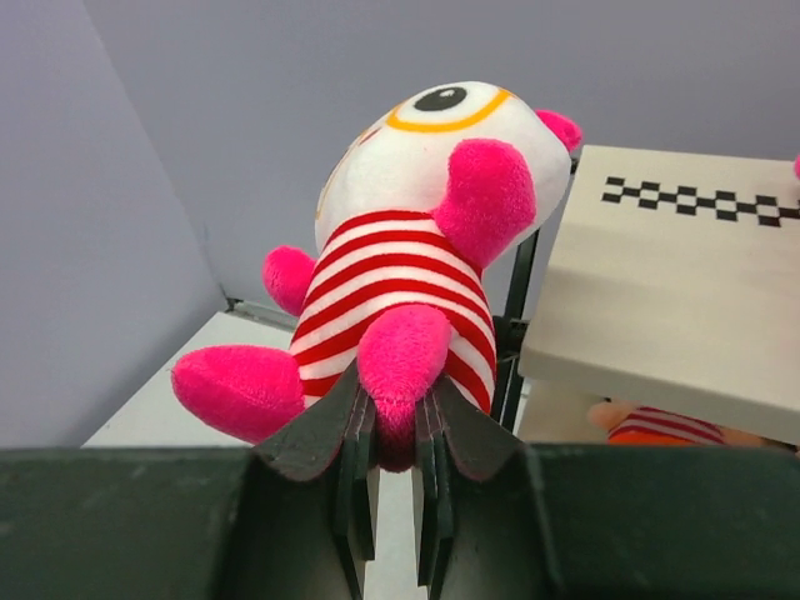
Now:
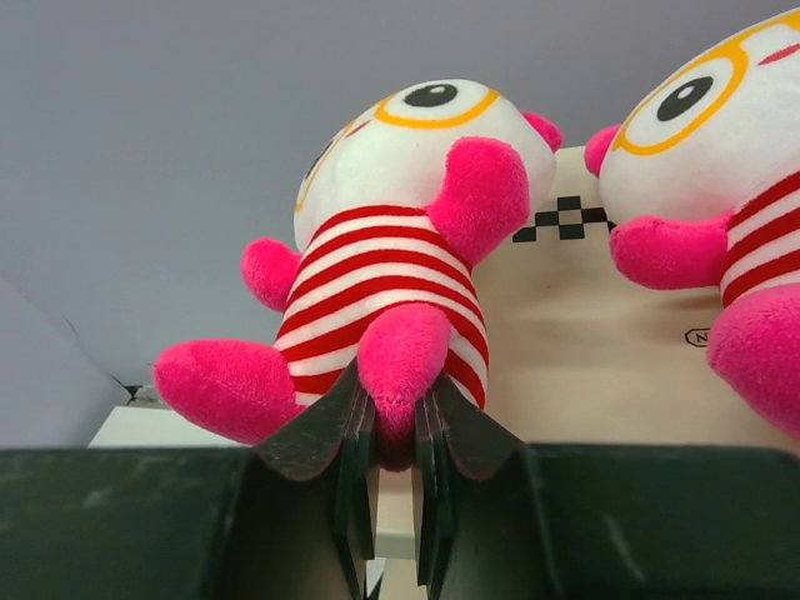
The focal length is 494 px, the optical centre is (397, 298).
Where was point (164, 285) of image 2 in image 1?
[310, 210]
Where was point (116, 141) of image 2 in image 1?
[330, 73]
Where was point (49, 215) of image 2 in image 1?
[236, 124]
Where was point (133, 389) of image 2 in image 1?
[233, 301]
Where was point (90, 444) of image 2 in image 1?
[191, 337]
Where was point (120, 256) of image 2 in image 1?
[283, 175]
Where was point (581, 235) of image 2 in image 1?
[779, 225]
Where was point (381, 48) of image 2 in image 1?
[606, 45]
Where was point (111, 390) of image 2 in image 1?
[216, 296]
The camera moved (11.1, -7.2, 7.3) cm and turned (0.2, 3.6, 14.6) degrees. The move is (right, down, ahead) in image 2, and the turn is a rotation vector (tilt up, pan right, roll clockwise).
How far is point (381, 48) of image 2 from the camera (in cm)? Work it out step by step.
Match in image 1: (606, 45)
Lens distortion: small
Corrected for the turn = (606, 45) rotated by (-0.2, -3.6, -14.6) degrees = (502, 13)
Parallax in x = 502 - 381 = 121 px
Pixels from centre = 502 - 397 = 105 px
Depth = (focal length × move right - pixels from centre × move ahead) / parallax = (494 × 11.1 - 105 × 7.3) / 121 = (5483.4 - 766.5) / 121 = 4716.9 / 121 = 39.0 cm
